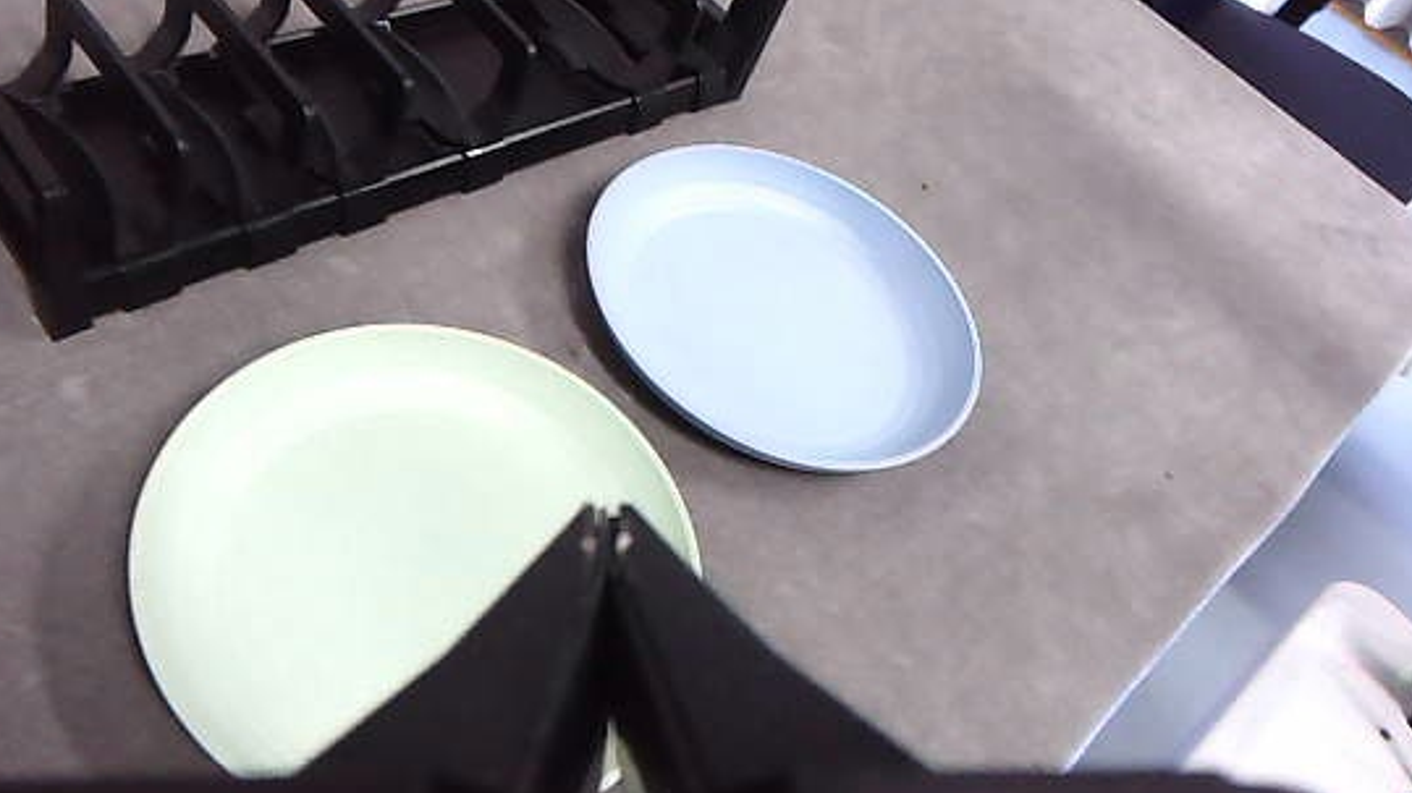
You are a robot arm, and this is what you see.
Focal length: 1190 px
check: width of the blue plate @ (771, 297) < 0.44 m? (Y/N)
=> Y
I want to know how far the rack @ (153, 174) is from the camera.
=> 48.9 cm
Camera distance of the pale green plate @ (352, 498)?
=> 44.7 cm
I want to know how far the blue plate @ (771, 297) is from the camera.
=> 58.7 cm
